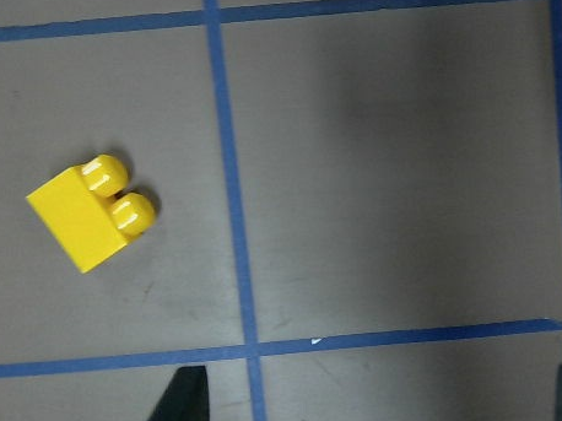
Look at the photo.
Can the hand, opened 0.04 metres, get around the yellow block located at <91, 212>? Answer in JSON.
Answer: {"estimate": false}
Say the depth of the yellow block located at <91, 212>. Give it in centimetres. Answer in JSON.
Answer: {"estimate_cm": 37.7}
